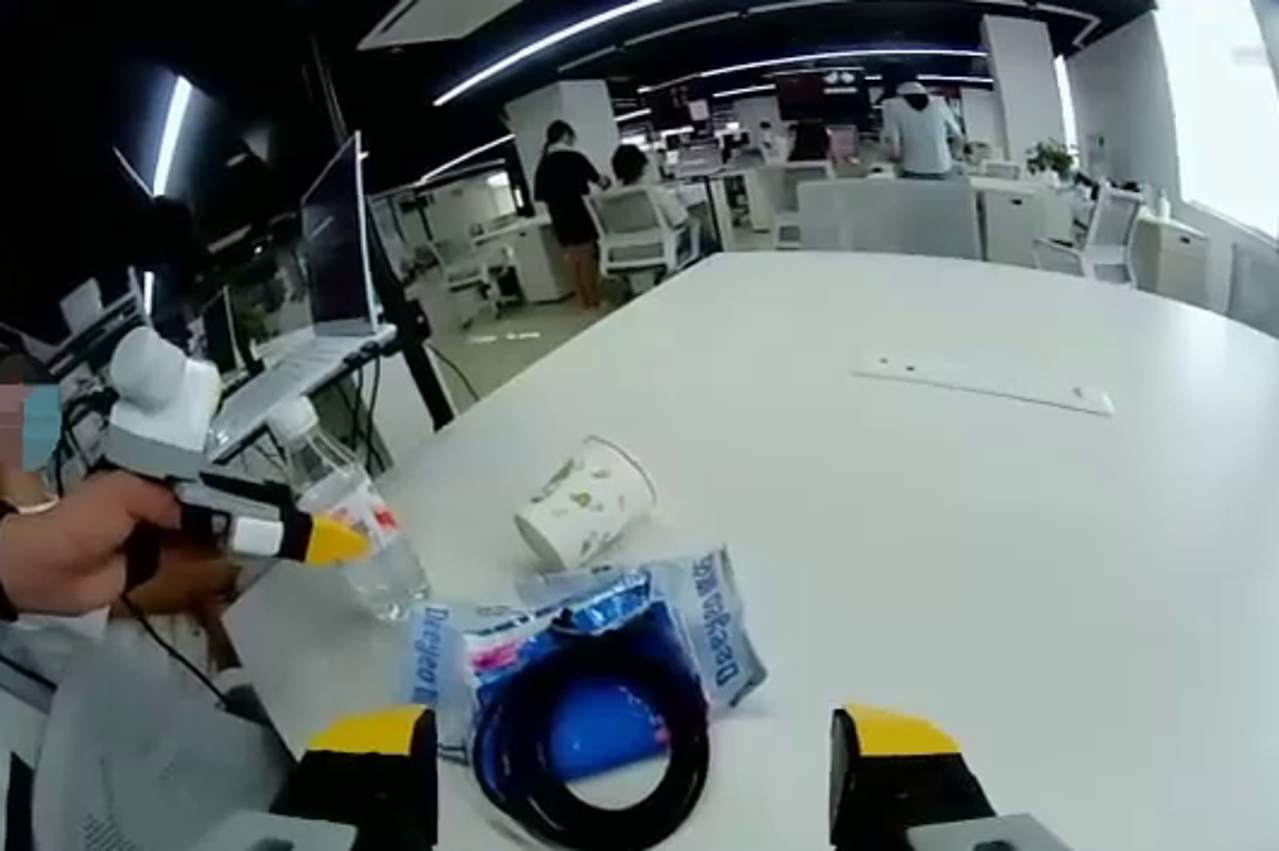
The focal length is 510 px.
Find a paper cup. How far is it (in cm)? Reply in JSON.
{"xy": [599, 491], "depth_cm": 32.9}
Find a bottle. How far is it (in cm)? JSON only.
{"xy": [325, 477], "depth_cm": 28.4}
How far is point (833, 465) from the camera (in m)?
0.372
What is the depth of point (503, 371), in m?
3.034
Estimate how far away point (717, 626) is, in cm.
25.7
